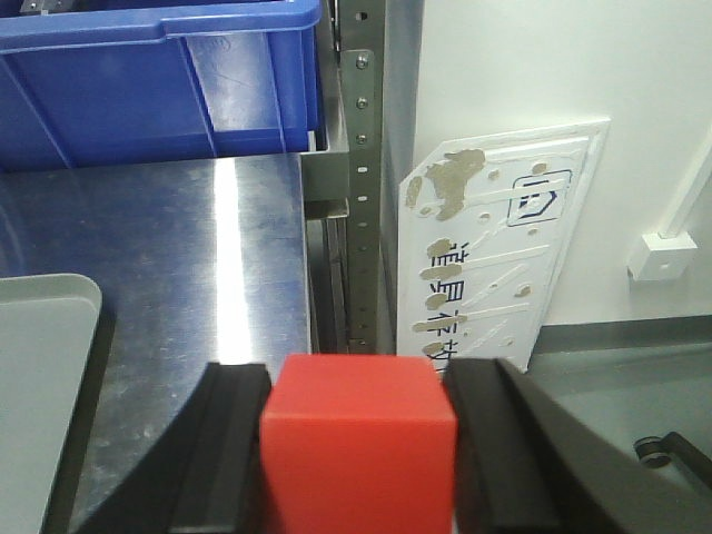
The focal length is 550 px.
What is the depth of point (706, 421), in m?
1.135
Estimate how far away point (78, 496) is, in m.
0.298
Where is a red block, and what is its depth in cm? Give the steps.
Pixel: (359, 428)
Edges: (260, 444), (454, 444)
Apparent span = 454 - 260 = 194 px
True span: about 3.1 cm
Distance = focal length * true span / apparent span = 550 * 3.1 / 194 = 8.8 cm
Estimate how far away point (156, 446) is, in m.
0.083
